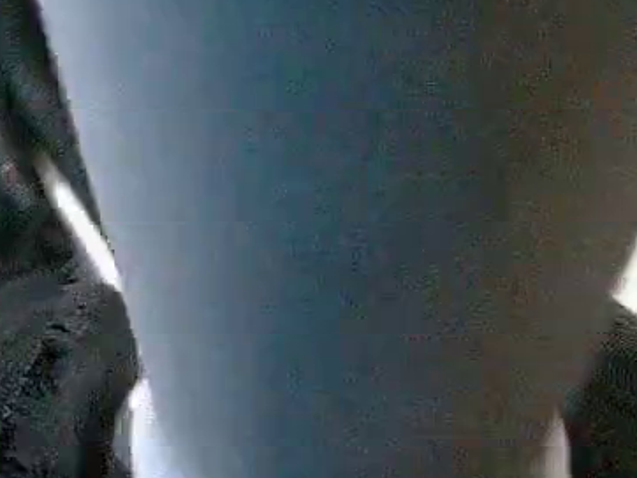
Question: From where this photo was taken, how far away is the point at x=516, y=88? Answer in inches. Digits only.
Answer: 1.5

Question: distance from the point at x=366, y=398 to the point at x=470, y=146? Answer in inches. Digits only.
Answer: 0.8

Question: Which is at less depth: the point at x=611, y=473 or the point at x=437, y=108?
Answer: point at x=437, y=108

